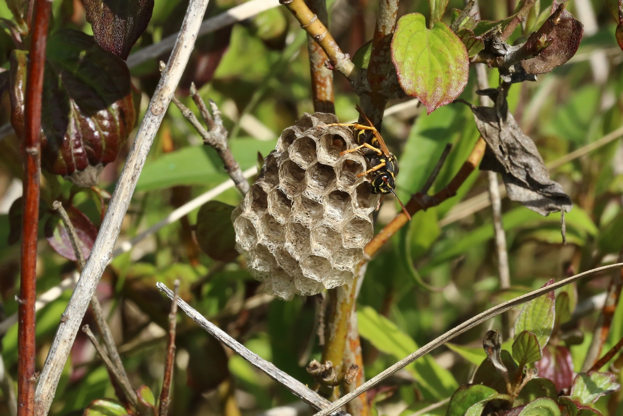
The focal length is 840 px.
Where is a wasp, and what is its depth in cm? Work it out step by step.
Location: (375, 158)
Endpoints: (355, 105), (409, 219)
Span in the image = sqrt((409 - 355)^2 + (219 - 105)^2) = 126 px
Actual span ≈ 2.2 cm
Depth = focal length * actual span / span in the image = 840 * 2.2 / 126 = 14.7 cm
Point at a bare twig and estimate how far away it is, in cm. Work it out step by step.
Location: (496, 211)
Endpoints: (482, 64), (507, 338)
Span in the image = sqrt((507 - 482)^2 + (338 - 64)^2) = 275 px
Actual span ≈ 6.5 cm
Depth = focal length * actual span / span in the image = 840 * 6.5 / 275 = 19.9 cm
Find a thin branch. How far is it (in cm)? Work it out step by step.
Location: (95, 300)
Endpoints: (57, 200), (120, 399)
Span in the image = sqrt((120 - 57)^2 + (399 - 200)^2) = 209 px
Actual span ≈ 3.9 cm
Depth = focal length * actual span / span in the image = 840 * 3.9 / 209 = 15.7 cm
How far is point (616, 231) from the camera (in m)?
0.209
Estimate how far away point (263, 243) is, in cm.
14.4
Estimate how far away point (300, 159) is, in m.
0.142
